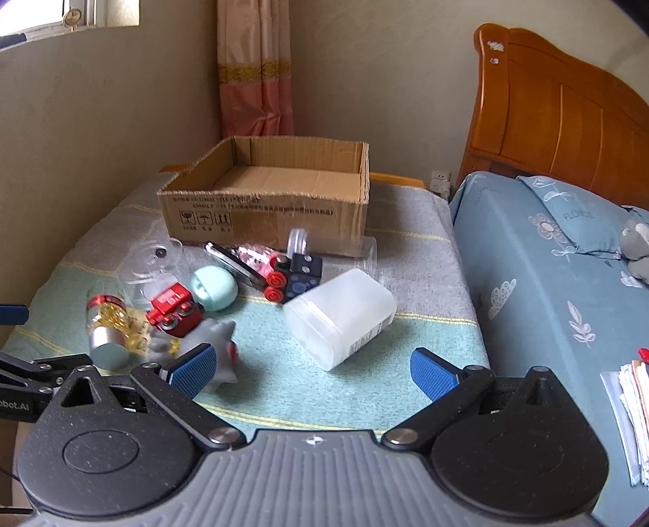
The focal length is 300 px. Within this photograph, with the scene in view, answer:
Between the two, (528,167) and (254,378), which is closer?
(254,378)

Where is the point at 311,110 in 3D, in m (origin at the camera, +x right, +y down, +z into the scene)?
(-0.011, -0.682, 1.091)

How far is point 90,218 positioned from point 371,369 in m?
0.562

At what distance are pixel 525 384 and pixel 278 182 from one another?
0.472 meters

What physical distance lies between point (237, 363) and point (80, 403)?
0.621 feet

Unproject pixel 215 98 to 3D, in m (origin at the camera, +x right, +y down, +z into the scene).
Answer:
(-0.331, -0.604, 0.845)

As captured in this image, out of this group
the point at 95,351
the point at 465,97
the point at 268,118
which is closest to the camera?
the point at 95,351

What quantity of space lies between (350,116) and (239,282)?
3.378 feet

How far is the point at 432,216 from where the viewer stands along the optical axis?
451 mm

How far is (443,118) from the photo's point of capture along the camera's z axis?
3.332 ft

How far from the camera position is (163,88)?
0.577 m

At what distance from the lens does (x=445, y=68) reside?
87.8 cm

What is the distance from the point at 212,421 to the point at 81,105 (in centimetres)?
60.0

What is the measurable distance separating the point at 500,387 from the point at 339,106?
1.224 m

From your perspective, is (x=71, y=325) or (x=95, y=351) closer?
(x=95, y=351)

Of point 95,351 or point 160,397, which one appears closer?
point 160,397

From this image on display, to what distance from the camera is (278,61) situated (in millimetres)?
754

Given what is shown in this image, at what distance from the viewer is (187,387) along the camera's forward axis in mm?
101

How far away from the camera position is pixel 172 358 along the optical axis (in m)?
0.211

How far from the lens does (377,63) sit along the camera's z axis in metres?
0.925

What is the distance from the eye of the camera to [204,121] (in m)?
0.820

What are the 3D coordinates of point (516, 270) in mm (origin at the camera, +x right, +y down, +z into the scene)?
(476, -20, 596)

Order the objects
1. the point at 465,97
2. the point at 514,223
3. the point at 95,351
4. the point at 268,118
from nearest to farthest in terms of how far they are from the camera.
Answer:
the point at 95,351, the point at 514,223, the point at 268,118, the point at 465,97
